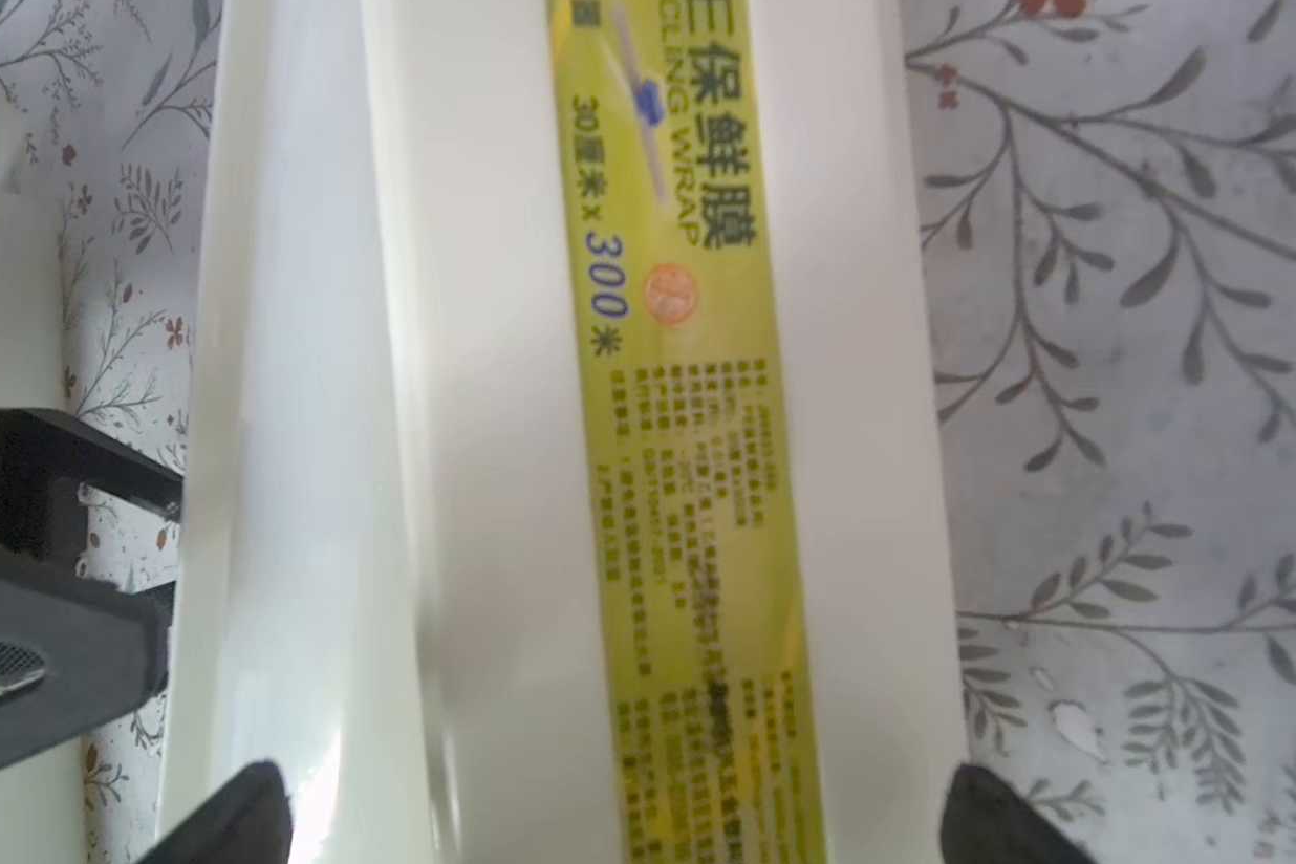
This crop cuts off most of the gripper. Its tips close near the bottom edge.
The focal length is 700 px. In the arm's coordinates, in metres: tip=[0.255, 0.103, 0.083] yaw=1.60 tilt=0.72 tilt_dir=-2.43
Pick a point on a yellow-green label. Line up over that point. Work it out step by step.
Yellow-green label: pixel (665, 340)
Going straight down, the gripper lands at: (628, 804)
Error right in the image ≈ 0.003 m
Error up in the image ≈ 0.061 m
Image right, in the arm's axes = (cos(yaw), sin(yaw)) = (cos(1.60), sin(1.60)) = (-0.029, 1.000)
Image up, in the arm's axes = (-sin(yaw), cos(yaw)) = (-1.000, -0.029)
Move = error right × image right + error up × image up = 0.003 × (-0.029, 1.000) + 0.061 × (-1.000, -0.029) = (-0.061, 0.001) m
Target = tip + move = (0.255, 0.103) + (-0.061, 0.001) = (0.194, 0.104) m
Distance to move = √((-0.061)² + 0.001²) = 0.061 m
Already lined up (within 0.02 m)? 0.061 ≥ 0.02, so no
